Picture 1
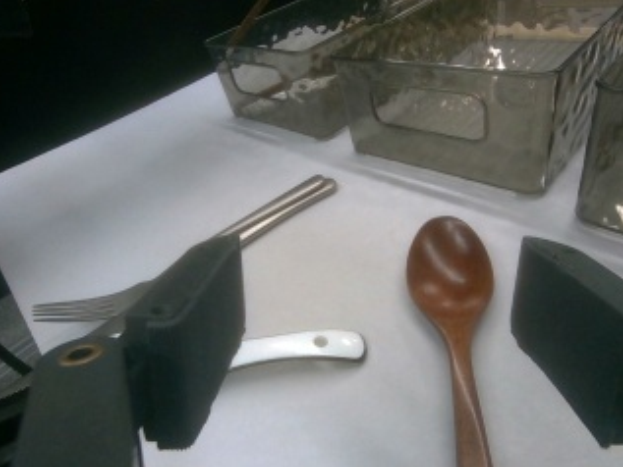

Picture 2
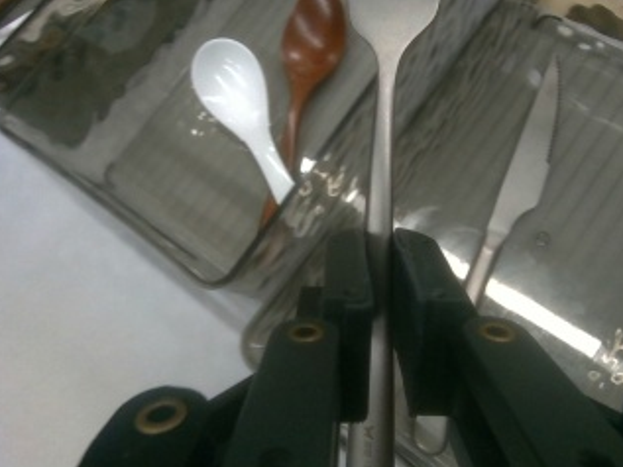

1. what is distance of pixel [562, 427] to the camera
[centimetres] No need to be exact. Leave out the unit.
5
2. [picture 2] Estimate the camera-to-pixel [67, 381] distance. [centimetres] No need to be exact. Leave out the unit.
26
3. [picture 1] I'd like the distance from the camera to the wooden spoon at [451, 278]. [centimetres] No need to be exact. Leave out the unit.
20
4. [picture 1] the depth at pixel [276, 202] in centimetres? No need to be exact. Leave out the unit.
30
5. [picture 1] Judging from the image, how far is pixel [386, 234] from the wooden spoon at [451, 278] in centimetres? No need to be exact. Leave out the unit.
7
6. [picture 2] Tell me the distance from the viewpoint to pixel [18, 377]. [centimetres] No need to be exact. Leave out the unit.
27
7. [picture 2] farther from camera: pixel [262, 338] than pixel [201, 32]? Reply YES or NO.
NO
